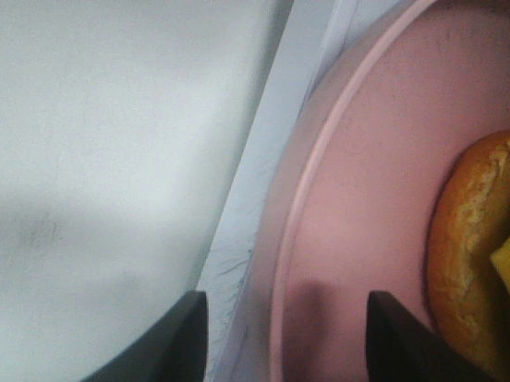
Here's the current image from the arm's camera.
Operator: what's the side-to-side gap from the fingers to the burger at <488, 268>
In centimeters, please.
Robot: Right by 7.6 cm
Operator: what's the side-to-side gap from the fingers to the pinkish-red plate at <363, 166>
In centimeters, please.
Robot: Right by 2.7 cm
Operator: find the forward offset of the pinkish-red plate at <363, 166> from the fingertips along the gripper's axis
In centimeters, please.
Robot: 5.4 cm
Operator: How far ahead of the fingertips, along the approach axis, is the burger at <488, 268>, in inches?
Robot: 2.1 in
